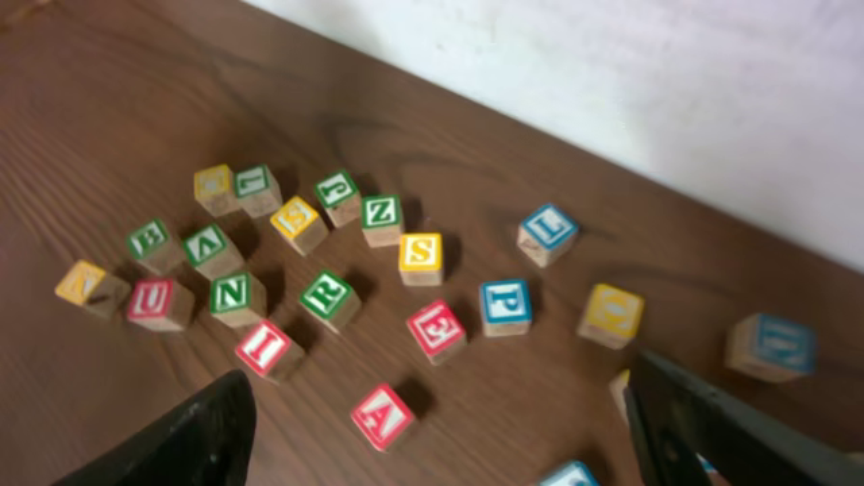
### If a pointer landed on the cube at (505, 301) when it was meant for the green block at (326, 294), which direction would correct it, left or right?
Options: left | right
left

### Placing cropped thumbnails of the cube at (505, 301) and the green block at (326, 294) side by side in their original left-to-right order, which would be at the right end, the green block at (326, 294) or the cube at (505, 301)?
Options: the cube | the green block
the cube

